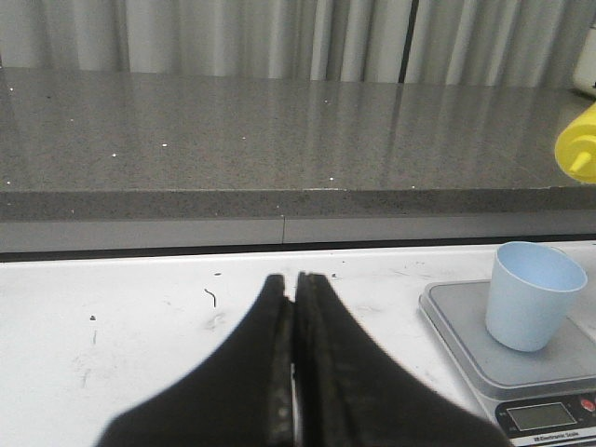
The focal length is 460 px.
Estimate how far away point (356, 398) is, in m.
0.07
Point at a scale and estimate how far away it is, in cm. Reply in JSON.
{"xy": [536, 395], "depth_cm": 40.2}
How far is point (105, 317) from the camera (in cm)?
48.6
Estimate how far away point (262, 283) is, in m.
0.56
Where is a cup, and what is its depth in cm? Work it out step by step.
Location: (545, 270)
Endpoints: (496, 339), (552, 249)
Size in pixels = √((552 − 496)² + (339 − 249)²) = 106 px
Actual size ≈ 10.0 cm
Depth = focal length × actual size ÷ size in pixels = 460 × 10.0 ÷ 106 = 43.4 cm
